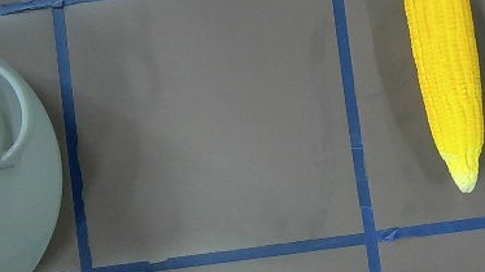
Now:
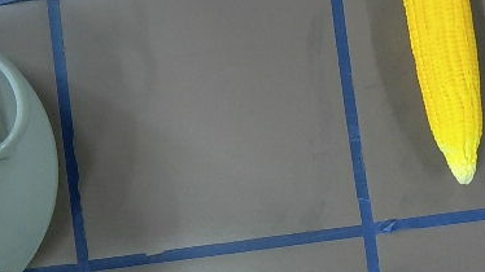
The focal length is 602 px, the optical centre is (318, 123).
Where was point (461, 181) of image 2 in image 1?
[462, 190]
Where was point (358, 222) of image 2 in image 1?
[360, 230]
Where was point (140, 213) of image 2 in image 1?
[144, 221]
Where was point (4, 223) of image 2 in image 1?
[9, 231]
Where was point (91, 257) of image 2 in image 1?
[95, 264]
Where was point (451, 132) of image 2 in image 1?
[453, 141]
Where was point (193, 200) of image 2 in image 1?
[196, 208]
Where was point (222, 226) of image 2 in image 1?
[225, 233]
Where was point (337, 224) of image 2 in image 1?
[340, 232]
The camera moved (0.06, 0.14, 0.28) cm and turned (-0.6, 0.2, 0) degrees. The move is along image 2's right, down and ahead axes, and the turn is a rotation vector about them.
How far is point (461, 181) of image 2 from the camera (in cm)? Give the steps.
Same point in image 1: (462, 190)
Lens distortion: small
With the camera's turn undone = (462, 190) rotated by (0.6, -0.2, 0) degrees = (460, 184)
Disparity in y = 184 - 181 = 3 px, too small to triangulate
Depth ≈ 48.2 cm
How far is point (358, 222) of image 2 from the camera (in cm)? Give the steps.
Same point in image 1: (360, 230)
Lens distortion: small
With the camera's turn undone = (360, 230) rotated by (0.6, -0.2, 0) degrees = (358, 223)
Disparity in y = 223 - 222 = 1 px, too small to triangulate
Depth ≈ 50.7 cm
